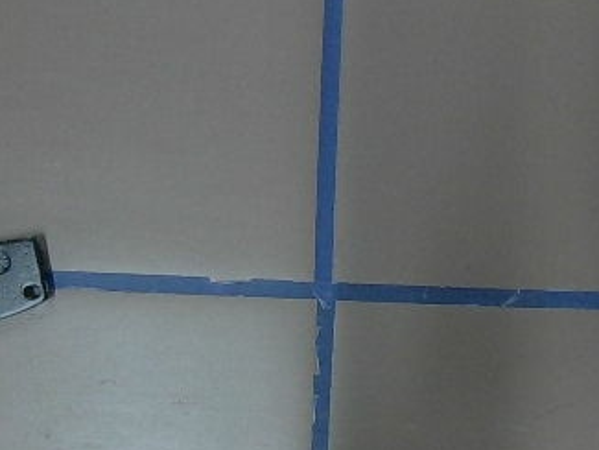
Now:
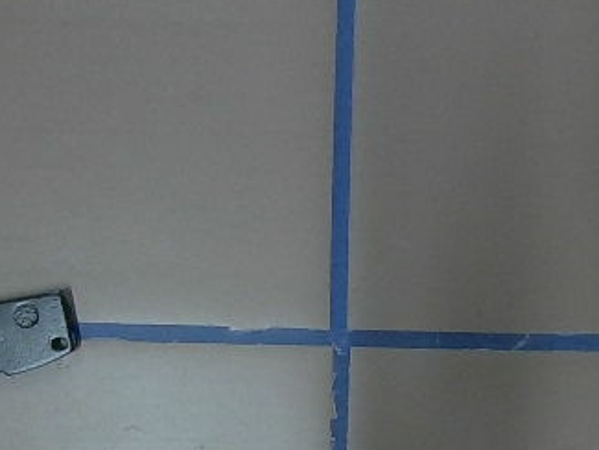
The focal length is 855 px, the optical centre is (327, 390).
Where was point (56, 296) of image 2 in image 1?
[29, 242]
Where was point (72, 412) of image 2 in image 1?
[45, 364]
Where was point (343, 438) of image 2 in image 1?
[326, 394]
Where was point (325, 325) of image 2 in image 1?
[309, 277]
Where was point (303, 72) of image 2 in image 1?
[289, 11]
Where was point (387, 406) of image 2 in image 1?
[372, 363]
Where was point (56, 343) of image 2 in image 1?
[28, 292]
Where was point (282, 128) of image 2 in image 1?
[267, 69]
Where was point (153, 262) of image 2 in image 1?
[131, 209]
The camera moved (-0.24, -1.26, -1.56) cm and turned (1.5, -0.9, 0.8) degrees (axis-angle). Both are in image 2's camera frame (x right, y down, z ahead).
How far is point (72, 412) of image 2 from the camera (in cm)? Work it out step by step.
In image 1: (45, 364)
Lens distortion: small
Corrected for the turn = (45, 364) rotated by (-1.5, 0.9, -0.8) degrees = (60, 390)
Disparity in y = 390 − 412 = -22 px
Pixels from centre = 390 − 390 = 0 px
Depth = (focal length × move down − pixels from centre × move ahead) ÷ disparity = (855 × (-1.26) − 0 × (-1.56)) ÷ (-22) = (-1077.3 − 0) ÷ (-22) = -1077.3 ÷ (-22) = 49.0 cm
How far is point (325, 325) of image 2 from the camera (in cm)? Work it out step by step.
In image 1: (309, 277)
Lens distortion: small
Corrected for the turn = (309, 277) rotated by (-1.5, 0.9, -0.8) degrees = (321, 300)
Disparity in y = 300 − 325 = -25 px
Pixels from centre = 300 − 390 = -90 px
Depth = (focal length × move down − pixels from centre × move ahead) ÷ disparity = (855 × (-1.26) − (-90) × (-1.56)) ÷ (-25) = (-1077.3 − 140.4) ÷ (-25) = -1217.7 ÷ (-25) = 48.7 cm
